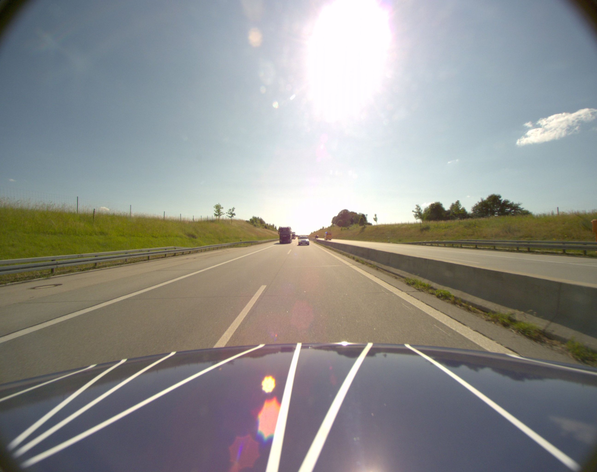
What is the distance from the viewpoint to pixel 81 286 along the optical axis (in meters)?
8.07

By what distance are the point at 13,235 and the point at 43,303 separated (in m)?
9.42

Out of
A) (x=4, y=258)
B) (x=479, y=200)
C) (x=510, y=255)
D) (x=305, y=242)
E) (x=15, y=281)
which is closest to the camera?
(x=15, y=281)

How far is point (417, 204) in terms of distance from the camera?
44.6 meters

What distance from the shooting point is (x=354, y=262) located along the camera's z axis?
12285 mm

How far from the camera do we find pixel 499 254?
15.7 meters

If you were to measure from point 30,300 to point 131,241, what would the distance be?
13.0 meters

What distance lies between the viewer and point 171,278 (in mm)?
9012

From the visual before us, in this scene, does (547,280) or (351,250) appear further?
(351,250)

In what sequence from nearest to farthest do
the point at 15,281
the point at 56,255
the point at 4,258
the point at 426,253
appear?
the point at 15,281
the point at 4,258
the point at 56,255
the point at 426,253

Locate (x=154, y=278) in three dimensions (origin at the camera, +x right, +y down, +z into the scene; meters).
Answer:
(-6.31, 1.76, 9.08)

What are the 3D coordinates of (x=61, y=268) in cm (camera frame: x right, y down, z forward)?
(-1100, 137, 968)

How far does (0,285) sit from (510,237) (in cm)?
3544

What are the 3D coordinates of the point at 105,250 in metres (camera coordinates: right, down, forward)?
(-13.56, 0.85, 14.64)

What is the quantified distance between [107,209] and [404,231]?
4955cm

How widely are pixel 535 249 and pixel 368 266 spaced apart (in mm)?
17112

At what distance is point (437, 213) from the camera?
69275 millimetres

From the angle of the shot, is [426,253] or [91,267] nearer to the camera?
[91,267]

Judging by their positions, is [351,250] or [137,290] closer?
[137,290]

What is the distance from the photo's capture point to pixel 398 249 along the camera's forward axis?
22.4 m

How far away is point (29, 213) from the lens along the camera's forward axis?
12.9m

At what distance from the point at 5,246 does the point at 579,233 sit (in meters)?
36.7

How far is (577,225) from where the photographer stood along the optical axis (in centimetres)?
1744
